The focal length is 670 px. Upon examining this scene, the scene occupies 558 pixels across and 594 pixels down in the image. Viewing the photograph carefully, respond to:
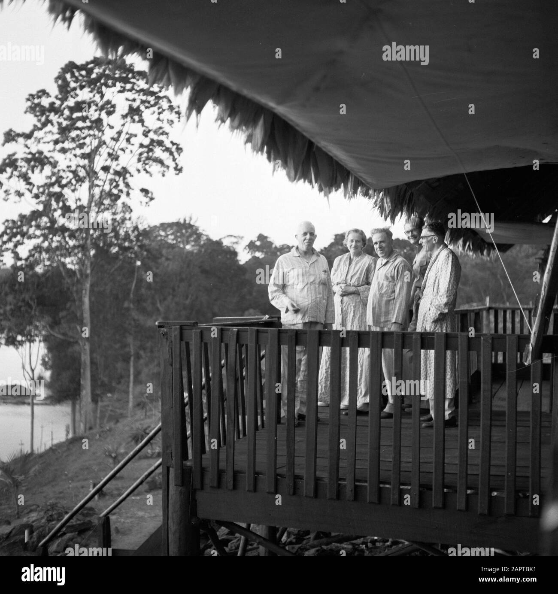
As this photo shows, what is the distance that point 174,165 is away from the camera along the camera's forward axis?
84.6 feet

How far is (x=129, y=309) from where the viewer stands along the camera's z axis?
24.6 metres

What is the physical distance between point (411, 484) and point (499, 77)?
2.10 m

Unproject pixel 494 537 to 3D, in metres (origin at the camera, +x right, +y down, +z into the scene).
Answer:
(1.09, 1.21, 3.38)

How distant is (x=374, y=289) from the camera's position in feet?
18.5

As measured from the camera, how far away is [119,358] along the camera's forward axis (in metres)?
24.8

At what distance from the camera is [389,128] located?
417cm

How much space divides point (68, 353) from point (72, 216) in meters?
5.04

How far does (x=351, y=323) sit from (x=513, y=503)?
9.17 ft

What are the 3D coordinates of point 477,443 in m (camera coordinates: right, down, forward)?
(1.30, 0.96, 4.38)

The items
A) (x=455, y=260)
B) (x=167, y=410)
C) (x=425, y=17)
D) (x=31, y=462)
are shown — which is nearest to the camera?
(x=425, y=17)

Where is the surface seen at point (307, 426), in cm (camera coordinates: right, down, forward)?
(16, 71, 366)

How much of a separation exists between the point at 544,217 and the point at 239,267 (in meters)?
20.1

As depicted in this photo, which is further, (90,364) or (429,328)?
(90,364)

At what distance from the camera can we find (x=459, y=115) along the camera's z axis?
12.5ft

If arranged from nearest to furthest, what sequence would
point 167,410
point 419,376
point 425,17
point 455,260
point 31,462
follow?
point 425,17 → point 419,376 → point 167,410 → point 455,260 → point 31,462

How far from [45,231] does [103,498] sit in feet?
31.6

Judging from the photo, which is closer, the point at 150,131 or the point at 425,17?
the point at 425,17

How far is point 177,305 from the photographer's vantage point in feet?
86.3

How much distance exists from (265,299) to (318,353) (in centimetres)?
2367

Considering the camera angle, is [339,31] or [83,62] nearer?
[339,31]

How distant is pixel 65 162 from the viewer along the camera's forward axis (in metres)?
23.3

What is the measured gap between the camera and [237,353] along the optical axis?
4.05m
